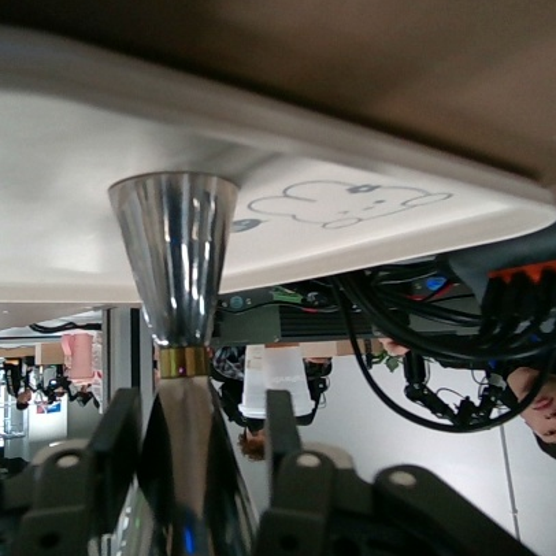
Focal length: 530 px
distance from fingertips to the jigger (centimetres)? Answer in a sentence. Answer: It's 3.8 cm.
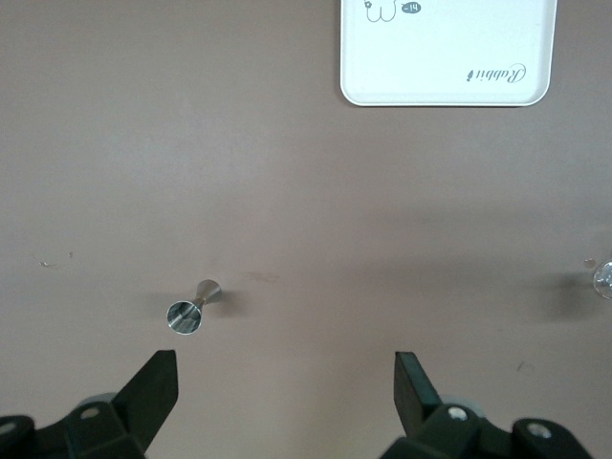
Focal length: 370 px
distance from fingertips to the small metal jigger near (184, 313) (centimetres)? Answer in a sentence. Answer: It's 38.5 cm.
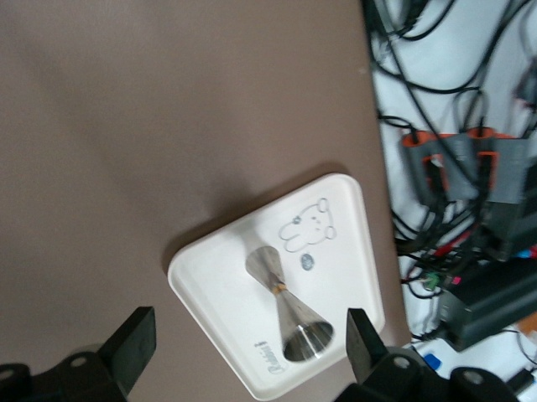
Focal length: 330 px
distance from fingertips to the jigger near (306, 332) (centimetres)? Answer in a sentence. Answer: It's 11.4 cm.
